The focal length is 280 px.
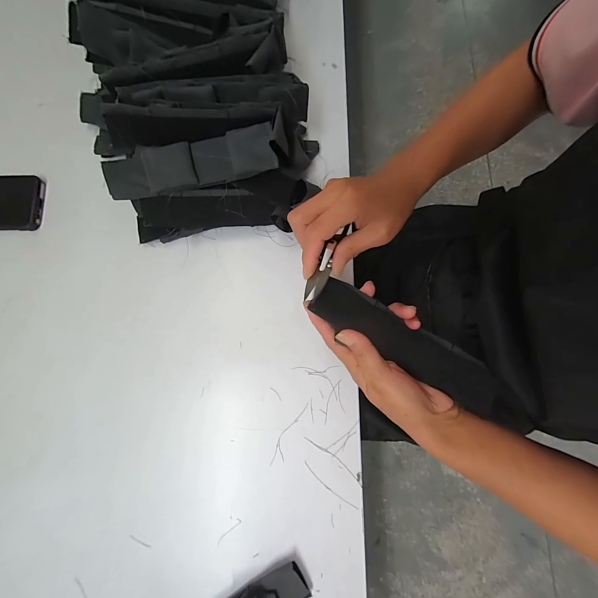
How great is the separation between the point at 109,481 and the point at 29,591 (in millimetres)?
124

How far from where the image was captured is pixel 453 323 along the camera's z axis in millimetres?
319

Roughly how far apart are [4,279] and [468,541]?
1.552 meters

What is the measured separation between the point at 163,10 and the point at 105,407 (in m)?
0.462

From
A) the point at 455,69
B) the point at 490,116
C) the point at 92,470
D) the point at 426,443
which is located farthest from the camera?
the point at 455,69

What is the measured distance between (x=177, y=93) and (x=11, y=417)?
16.97 inches

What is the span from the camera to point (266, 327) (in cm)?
35.5

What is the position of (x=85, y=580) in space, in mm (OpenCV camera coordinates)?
(-232, 306, 301)

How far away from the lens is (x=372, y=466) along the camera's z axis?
104.9cm

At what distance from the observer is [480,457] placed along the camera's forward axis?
22.2cm

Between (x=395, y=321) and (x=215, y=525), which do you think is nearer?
(x=395, y=321)

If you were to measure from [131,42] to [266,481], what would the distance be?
497 mm

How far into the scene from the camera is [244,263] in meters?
0.371

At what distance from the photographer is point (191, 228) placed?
35.6 centimetres

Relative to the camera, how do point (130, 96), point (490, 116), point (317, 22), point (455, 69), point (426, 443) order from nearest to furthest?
point (426, 443) → point (490, 116) → point (130, 96) → point (317, 22) → point (455, 69)

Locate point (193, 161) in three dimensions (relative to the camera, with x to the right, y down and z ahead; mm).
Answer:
(-120, -155, 314)

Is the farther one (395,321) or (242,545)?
(242,545)

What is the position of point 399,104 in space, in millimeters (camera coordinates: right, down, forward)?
(471, -908, 1297)

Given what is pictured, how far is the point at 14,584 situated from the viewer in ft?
0.973

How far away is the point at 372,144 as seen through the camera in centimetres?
129.9

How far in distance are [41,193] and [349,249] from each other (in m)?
0.440

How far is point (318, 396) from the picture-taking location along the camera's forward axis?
1.121 ft

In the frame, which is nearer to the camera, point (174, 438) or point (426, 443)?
point (426, 443)
